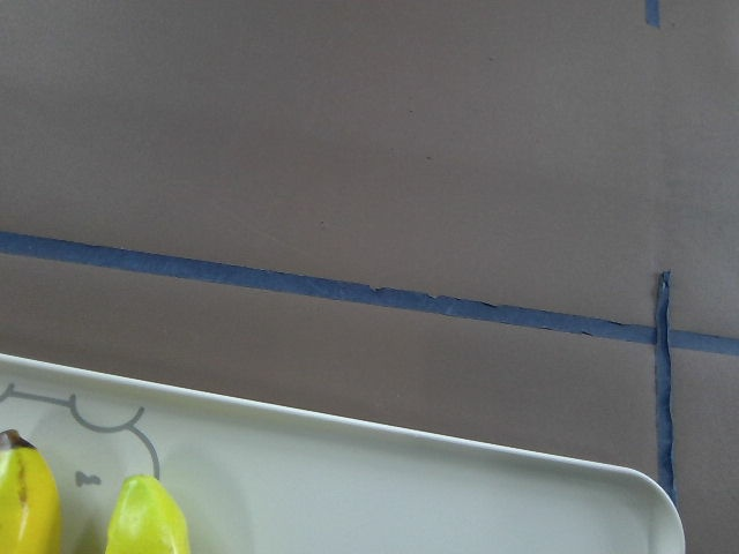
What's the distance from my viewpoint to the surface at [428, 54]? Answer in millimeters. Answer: 310mm
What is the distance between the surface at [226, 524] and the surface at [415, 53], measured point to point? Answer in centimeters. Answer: 26.4cm
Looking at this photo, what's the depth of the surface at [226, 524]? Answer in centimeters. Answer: 23.4cm
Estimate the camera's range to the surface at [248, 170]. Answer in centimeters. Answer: 27.4cm
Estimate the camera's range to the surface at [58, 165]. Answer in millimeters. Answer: 257mm
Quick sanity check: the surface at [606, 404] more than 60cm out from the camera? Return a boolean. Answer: false
